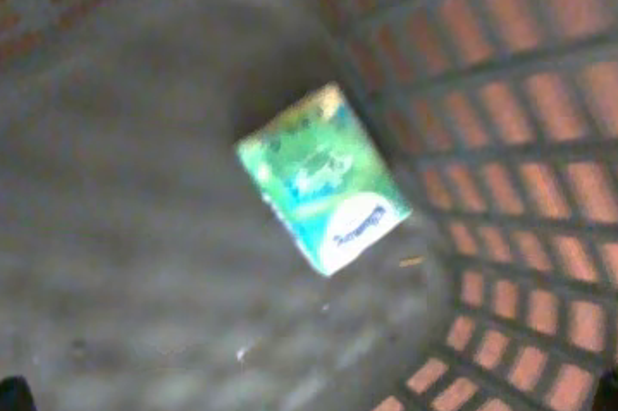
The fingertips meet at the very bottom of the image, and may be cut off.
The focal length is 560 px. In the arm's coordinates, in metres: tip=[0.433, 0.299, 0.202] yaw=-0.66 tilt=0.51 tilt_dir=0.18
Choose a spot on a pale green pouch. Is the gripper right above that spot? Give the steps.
Pale green pouch: pixel (310, 160)
Spot straight below the gripper: (182, 245)
Gap right in the image ≈ 0.056 m
Gap up in the image ≈ 0.041 m
Image right, in the arm's axes = (cos(yaw), sin(yaw)) = (cos(-0.66), sin(-0.66)) = (0.790, -0.613)
Image up, in the arm's axes = (-sin(yaw), cos(yaw)) = (0.613, 0.790)
Move = gap right × image right + gap up × image up = 0.056 × (0.790, -0.613) + 0.041 × (0.613, 0.790) = (0.069, -0.002) m
New position = tip + move = (0.433, 0.299) + (0.069, -0.002) = (0.502, 0.297) m
Length of the move = √(0.069² + (-0.002)²) = 0.069 m
Lined up (within 0.02 m)? 0.069 ≥ 0.02, so no
